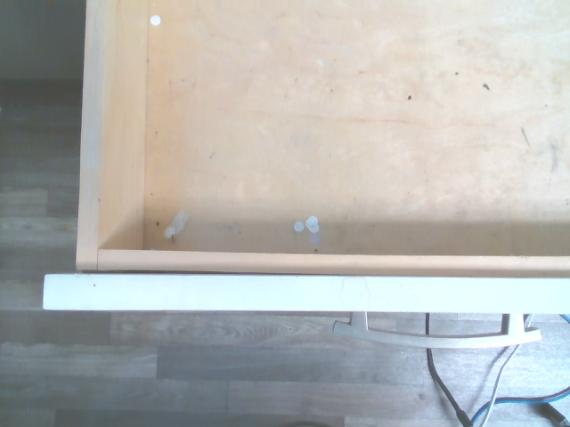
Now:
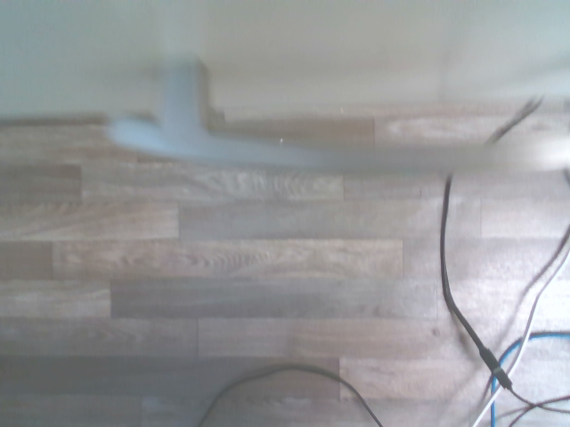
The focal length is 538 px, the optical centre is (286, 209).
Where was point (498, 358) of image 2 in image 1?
[471, 419]
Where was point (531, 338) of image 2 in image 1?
[496, 402]
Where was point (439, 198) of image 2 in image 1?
hidden
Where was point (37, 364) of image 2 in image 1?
[91, 417]
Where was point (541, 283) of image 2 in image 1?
[504, 358]
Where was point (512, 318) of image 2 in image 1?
[481, 385]
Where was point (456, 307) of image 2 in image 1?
[438, 376]
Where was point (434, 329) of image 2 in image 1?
[420, 394]
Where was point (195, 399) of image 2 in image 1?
out of view
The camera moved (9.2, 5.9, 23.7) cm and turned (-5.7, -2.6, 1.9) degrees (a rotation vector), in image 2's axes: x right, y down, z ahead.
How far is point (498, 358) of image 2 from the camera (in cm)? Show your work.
In image 1: (471, 419)
Lens distortion: small
Corrected for the turn = (471, 419) rotated by (5.7, 2.6, -1.9) degrees = (498, 356)
Parallax in y = 356 − 358 = -2 px, too small to triangulate
Estimated depth ≈ 87.9 cm
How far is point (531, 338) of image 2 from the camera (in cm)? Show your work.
In image 1: (496, 402)
Lens distortion: small
Corrected for the turn = (496, 402) rotated by (5.7, 2.6, -1.9) degrees = (523, 339)
Parallax in x = 523 − 531 = -8 px, too small to triangulate
Estimated depth ≈ 87.3 cm
